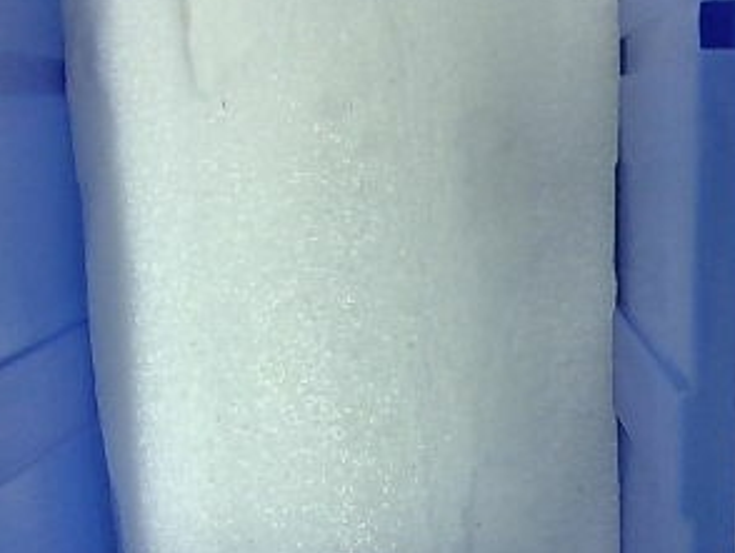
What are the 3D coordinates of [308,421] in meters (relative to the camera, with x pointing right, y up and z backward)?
(-0.019, -0.047, -0.373)

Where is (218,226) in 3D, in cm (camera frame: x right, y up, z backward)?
(-4.7, 1.6, -36.9)

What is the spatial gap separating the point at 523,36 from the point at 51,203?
152 mm

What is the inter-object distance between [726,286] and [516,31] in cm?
13.1

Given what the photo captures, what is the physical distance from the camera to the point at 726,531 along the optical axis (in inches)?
10.29

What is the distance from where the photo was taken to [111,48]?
367mm

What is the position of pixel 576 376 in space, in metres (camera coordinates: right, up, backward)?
(0.066, -0.032, -0.364)

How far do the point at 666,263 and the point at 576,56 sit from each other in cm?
9.4

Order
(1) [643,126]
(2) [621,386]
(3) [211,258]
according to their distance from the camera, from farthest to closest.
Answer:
(3) [211,258] > (2) [621,386] > (1) [643,126]

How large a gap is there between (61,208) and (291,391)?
0.299 ft

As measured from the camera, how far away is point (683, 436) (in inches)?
10.33

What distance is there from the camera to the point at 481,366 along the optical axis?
0.37 m

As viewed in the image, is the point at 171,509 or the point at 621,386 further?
the point at 171,509

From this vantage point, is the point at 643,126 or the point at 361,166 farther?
the point at 361,166

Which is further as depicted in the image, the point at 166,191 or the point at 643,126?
the point at 166,191

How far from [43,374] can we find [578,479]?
16.8 cm

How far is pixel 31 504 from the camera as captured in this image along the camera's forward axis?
0.33 metres

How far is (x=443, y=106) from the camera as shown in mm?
360

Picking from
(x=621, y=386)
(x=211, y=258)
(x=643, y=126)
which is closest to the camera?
(x=643, y=126)

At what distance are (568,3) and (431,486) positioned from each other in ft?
0.52

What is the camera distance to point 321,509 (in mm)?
375

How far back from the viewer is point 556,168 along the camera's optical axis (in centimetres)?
35.8

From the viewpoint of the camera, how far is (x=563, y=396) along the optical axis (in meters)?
0.36
